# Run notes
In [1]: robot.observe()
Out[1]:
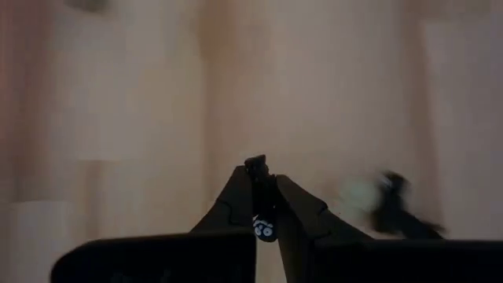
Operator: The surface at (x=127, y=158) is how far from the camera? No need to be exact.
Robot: 17 centimetres
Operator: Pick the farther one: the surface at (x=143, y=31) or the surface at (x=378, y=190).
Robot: The surface at (x=143, y=31)
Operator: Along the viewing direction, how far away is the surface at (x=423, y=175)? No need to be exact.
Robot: 15 centimetres
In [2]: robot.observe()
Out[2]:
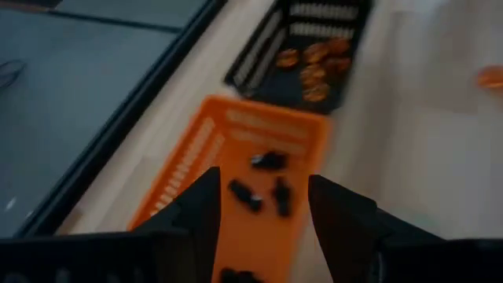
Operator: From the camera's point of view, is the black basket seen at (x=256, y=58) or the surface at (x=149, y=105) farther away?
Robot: The surface at (x=149, y=105)
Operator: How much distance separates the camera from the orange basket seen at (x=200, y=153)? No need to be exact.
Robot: 23 centimetres
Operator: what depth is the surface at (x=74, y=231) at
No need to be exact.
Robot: 25 centimetres
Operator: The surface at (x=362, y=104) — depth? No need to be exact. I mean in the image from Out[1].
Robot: 16 centimetres
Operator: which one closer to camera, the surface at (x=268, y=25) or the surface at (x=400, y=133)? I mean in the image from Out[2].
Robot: The surface at (x=400, y=133)
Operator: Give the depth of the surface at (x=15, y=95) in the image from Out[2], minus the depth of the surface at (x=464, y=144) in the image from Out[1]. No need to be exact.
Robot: 130 centimetres
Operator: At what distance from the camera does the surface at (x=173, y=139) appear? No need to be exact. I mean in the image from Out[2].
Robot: 29 centimetres
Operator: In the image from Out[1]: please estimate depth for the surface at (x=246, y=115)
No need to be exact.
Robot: 16 centimetres
